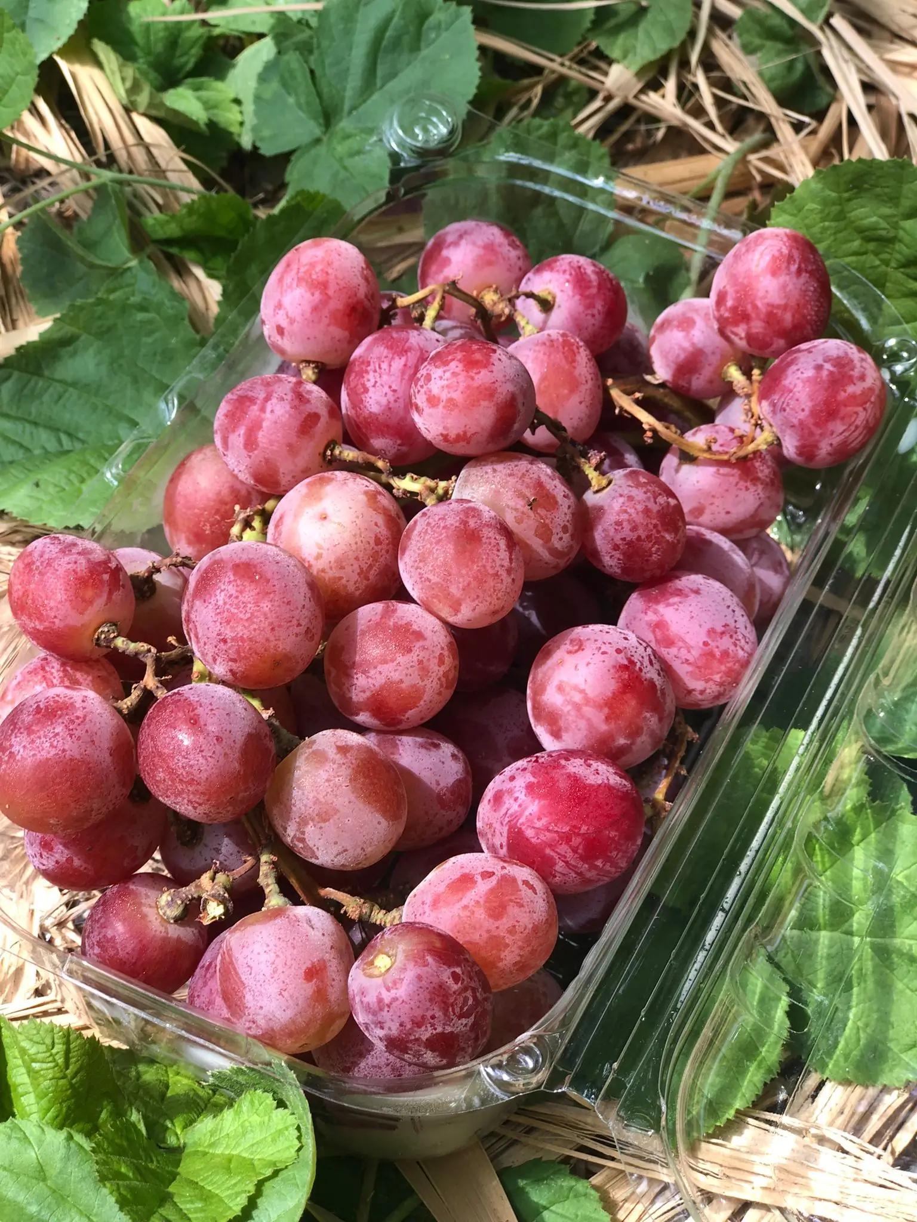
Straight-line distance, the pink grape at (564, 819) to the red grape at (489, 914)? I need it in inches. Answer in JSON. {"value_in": 0.8}
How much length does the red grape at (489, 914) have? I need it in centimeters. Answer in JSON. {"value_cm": 2.3}
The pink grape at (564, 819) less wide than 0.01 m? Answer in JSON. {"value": false}
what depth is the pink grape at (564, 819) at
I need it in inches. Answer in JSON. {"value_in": 10.2}
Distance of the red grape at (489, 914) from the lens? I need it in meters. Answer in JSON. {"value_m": 0.251}
